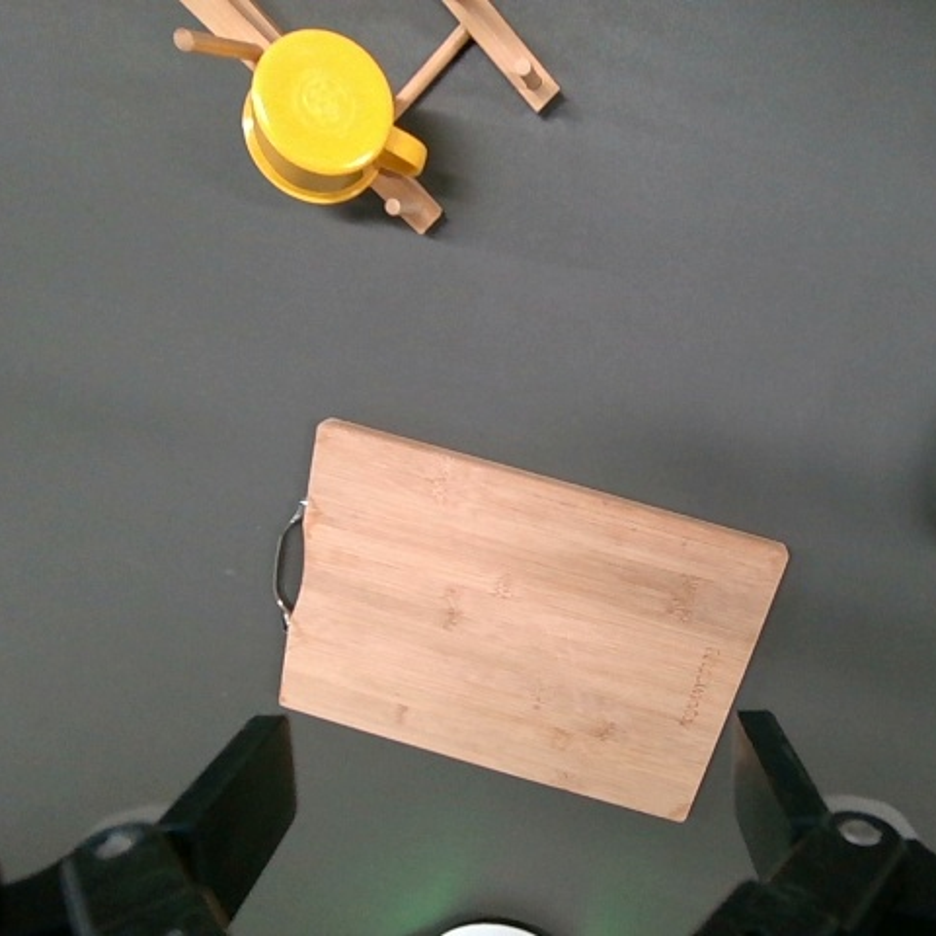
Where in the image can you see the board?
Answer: column 519, row 615
